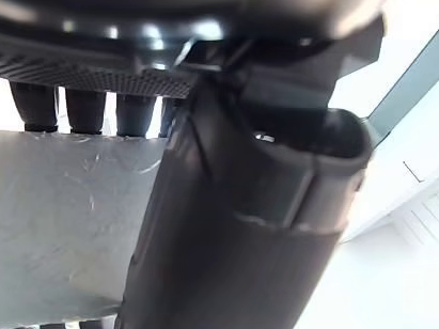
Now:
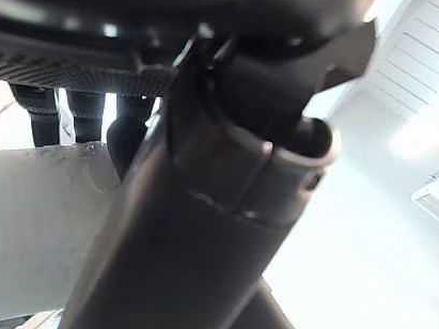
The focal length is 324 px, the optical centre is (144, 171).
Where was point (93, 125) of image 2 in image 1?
on the gripper
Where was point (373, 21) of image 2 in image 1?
on the gripper
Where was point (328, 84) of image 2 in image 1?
on the gripper
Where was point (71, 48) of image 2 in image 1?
on the gripper
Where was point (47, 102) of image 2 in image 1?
on the gripper
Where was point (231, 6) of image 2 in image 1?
on the gripper
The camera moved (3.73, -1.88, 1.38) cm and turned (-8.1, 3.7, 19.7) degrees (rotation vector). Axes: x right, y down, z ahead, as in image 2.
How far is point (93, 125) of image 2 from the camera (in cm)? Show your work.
In image 1: it moves with the camera, so can't triangulate
Depth ~ 14.1 cm
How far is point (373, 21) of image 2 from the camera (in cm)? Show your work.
In image 1: it moves with the camera, so can't triangulate
Depth ~ 5.5 cm
